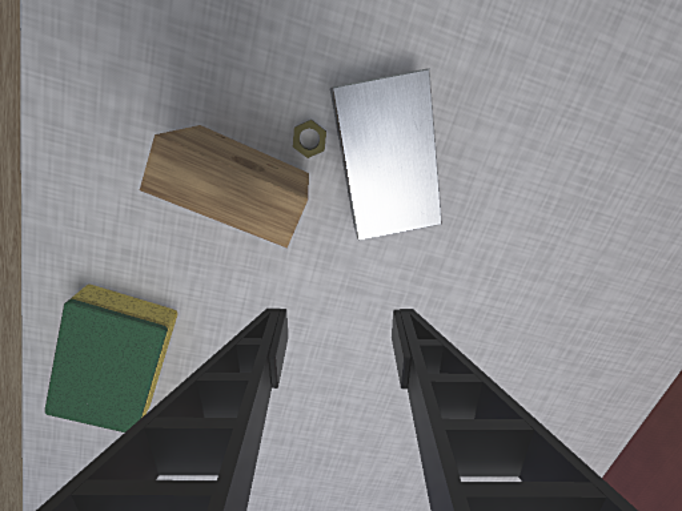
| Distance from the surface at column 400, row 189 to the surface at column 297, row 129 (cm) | 7.0 |
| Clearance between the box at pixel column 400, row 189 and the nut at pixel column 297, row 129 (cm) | 0.7 |
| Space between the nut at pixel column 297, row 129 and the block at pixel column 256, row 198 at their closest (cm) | 0.9 |
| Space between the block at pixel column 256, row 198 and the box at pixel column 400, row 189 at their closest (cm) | 2.2 |
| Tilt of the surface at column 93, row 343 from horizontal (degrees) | 0 |
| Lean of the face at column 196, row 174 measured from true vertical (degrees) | 90 |
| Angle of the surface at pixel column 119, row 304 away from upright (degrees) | 1 |
